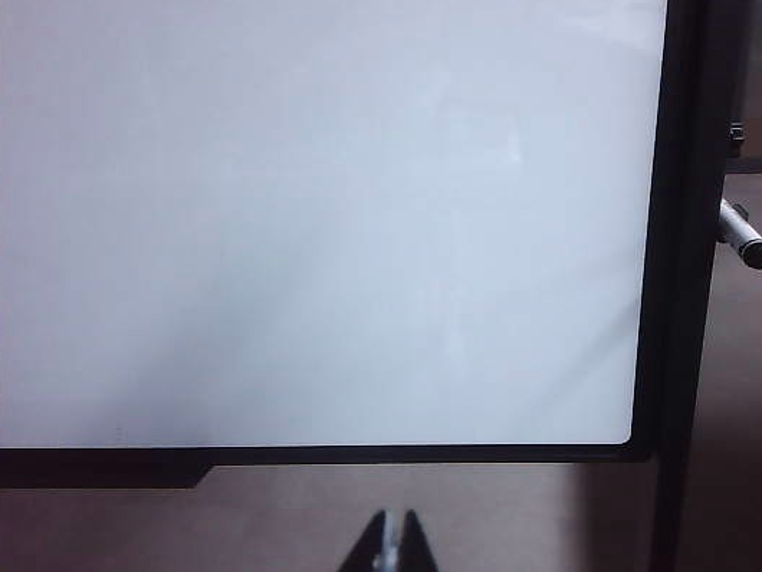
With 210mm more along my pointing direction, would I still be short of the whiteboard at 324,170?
Yes.
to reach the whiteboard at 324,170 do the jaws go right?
No.
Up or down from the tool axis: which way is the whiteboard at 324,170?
Down.
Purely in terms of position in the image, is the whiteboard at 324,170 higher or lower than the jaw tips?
Higher.
